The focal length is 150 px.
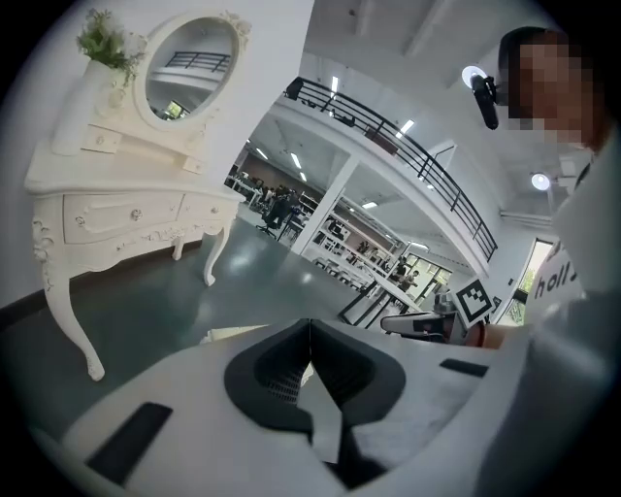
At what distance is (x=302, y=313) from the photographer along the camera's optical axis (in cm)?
147.5

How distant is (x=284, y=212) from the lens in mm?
3450

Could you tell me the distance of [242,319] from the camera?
0.97 meters

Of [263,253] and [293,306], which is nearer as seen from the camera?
[293,306]

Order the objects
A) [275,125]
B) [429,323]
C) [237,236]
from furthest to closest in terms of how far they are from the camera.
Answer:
1. [275,125]
2. [237,236]
3. [429,323]

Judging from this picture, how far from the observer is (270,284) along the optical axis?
5.248 feet

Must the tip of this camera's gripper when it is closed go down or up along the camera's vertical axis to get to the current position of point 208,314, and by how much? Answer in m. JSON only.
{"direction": "down", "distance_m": 0.385}

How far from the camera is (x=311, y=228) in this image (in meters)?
2.94

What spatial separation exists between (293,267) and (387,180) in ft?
8.22

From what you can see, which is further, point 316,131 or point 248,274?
point 316,131

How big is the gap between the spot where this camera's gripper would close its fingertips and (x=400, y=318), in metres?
0.19

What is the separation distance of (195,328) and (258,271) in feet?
3.43

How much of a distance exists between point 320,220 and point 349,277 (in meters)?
1.55

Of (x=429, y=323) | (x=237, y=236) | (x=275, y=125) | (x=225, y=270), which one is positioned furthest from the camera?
(x=275, y=125)

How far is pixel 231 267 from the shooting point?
1.44 m

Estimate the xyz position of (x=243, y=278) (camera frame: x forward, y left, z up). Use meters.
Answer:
(1.409, 0.668, -0.302)

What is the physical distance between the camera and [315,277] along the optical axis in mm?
2620

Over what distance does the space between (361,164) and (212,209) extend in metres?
3.01

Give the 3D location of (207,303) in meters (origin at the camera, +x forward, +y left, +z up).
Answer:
(0.888, 0.721, -0.390)

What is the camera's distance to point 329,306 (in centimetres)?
192.5

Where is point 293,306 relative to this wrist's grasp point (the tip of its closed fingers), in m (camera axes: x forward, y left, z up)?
(1.385, 0.169, -0.561)

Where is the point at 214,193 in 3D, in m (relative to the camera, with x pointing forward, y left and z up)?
(0.586, 0.430, 0.253)

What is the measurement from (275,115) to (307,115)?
71.5 cm

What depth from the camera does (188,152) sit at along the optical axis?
0.57 m

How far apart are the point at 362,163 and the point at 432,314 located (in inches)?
125.24

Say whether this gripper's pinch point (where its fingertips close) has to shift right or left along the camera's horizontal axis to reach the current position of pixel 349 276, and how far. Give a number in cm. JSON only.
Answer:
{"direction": "right", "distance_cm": 98.1}

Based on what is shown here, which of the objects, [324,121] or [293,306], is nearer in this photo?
[293,306]
